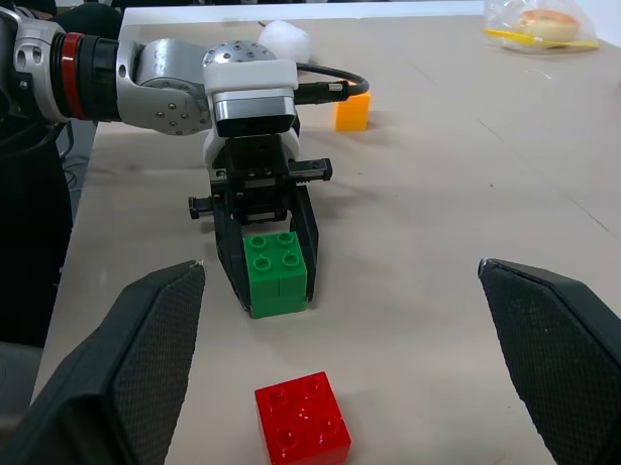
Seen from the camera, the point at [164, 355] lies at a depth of 7 centimetres.
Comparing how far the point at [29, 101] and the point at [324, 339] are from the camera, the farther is the point at [29, 101].
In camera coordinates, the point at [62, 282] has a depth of 23 centimetres.
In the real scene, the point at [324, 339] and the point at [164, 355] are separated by 15 centimetres, point to point.
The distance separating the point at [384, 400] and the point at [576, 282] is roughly 13 centimetres.
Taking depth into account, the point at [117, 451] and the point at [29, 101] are 28 centimetres apart.
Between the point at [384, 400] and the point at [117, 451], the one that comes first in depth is the point at [117, 451].
